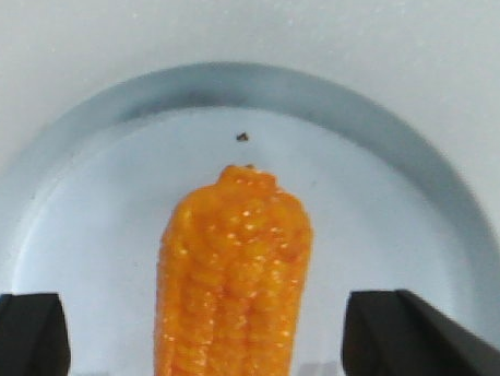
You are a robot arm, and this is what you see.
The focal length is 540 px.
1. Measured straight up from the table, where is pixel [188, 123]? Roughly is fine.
0 millimeters.
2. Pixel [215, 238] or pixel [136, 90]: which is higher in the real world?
Pixel [215, 238].
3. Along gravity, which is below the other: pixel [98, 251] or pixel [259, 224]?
Pixel [98, 251].
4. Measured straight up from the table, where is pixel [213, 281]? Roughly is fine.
45 millimeters.
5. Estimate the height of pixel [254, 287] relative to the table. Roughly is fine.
45 millimeters.
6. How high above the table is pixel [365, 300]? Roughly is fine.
80 millimeters.
